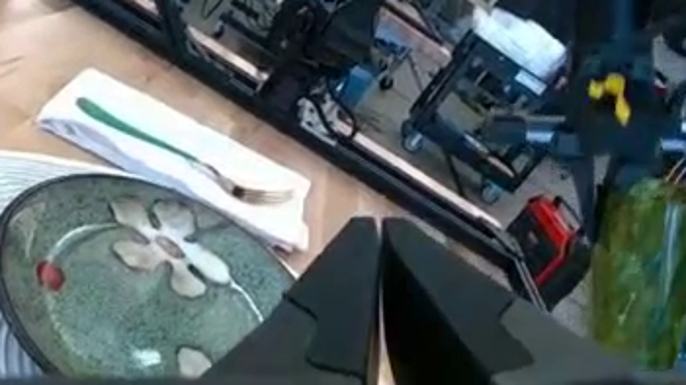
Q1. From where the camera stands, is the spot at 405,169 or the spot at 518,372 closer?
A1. spot at 518,372

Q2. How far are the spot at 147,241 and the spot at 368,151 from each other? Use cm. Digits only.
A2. 47.4

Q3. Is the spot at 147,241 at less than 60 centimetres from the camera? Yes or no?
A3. yes

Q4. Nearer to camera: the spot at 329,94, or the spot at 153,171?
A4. spot at 153,171

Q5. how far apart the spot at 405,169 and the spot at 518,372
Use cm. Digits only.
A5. 84.2

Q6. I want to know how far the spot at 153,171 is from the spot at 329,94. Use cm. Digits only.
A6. 34.0

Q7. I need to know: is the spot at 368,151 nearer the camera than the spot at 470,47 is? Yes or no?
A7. yes

